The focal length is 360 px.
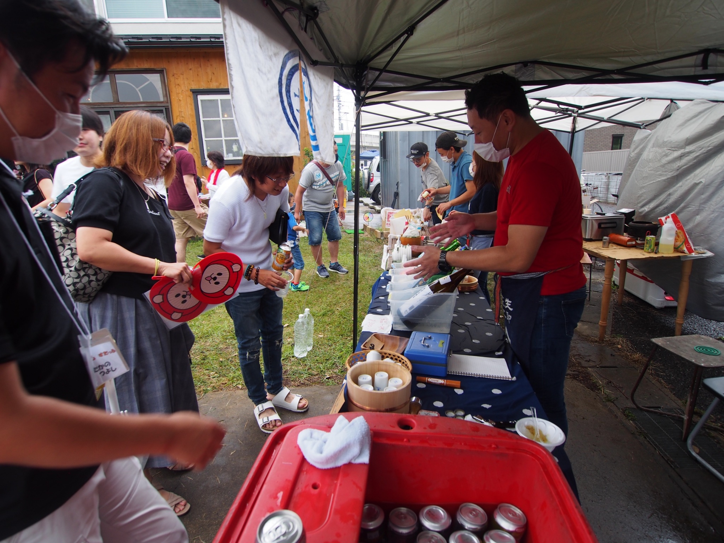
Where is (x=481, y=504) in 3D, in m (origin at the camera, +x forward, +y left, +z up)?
(0.94, -0.31, -0.60)

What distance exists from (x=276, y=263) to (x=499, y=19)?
1.86m

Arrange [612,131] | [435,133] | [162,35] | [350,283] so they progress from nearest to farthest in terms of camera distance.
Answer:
[350,283] → [162,35] → [435,133] → [612,131]

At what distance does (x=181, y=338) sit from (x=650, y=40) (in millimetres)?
3213

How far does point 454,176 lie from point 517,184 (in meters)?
3.49

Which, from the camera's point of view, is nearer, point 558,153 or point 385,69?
point 558,153

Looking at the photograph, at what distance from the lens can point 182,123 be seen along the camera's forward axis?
205 inches

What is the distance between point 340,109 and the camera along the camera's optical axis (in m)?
15.0

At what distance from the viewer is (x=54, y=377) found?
2.71 feet

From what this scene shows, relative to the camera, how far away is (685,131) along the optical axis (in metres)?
4.70

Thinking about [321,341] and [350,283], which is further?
[350,283]

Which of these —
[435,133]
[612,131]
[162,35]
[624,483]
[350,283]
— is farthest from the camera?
[612,131]

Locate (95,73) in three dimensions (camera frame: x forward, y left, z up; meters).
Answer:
(0.77, 0.56, 0.42)

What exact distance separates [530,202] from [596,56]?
1.73m

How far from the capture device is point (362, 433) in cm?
89

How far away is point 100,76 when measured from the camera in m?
0.81

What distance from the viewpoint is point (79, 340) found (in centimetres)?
92

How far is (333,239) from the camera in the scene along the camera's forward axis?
598 centimetres

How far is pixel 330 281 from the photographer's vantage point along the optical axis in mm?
5797

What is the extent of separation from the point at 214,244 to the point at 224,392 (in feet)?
5.19

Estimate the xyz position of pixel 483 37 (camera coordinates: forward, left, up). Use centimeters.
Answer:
(218, -73, 140)

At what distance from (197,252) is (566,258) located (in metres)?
7.14

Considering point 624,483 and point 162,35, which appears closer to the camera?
point 624,483
